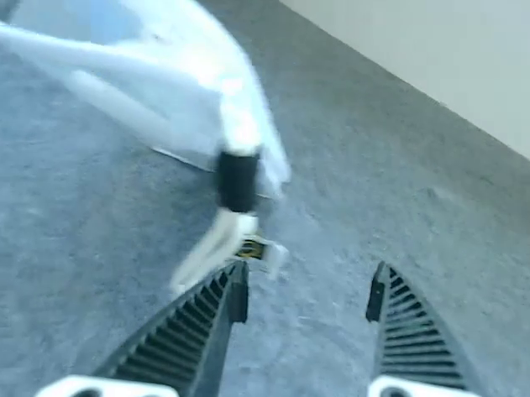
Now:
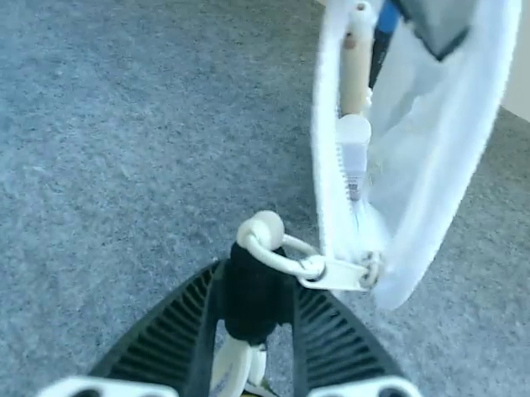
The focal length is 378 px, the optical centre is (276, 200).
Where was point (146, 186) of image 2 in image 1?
[139, 230]
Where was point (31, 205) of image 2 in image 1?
[22, 250]
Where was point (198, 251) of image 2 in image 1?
hidden
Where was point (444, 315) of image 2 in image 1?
hidden
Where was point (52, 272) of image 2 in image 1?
[40, 325]
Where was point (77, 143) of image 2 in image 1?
[71, 181]
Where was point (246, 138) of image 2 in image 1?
hidden
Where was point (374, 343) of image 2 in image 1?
on the gripper
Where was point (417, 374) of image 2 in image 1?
out of view
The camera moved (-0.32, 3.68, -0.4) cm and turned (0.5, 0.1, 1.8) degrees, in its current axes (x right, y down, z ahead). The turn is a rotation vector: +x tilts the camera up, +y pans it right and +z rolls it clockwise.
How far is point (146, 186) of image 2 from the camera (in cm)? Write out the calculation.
In image 1: (139, 230)
Lens distortion: small
With the camera's turn undone = (139, 230) rotated by (-0.5, -0.1, -1.8) degrees = (139, 238)
Disparity in y = 238 - 186 = 52 px
Pixels from centre = 238 - 200 = 38 px
Depth = (focal length * move down - pixels from centre * move ahead) / disparity = (378 * 3.68 - 38 * (-0.4)) / 52 = (1391.04 - (-15.2)) / 52 = 1406.24 / 52 = 27.0 cm
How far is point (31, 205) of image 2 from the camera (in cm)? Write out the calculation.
In image 1: (22, 250)
Lens distortion: small
With the camera's turn undone = (22, 250) rotated by (-0.5, -0.1, -1.8) degrees = (22, 261)
Disparity in y = 261 - 205 = 56 px
Pixels from centre = 261 - 200 = 61 px
Depth = (focal length * move down - pixels from centre * move ahead) / disparity = (378 * 3.68 - 61 * (-0.4)) / 56 = (1391.04 - (-24.4)) / 56 = 1415.44 / 56 = 25.3 cm
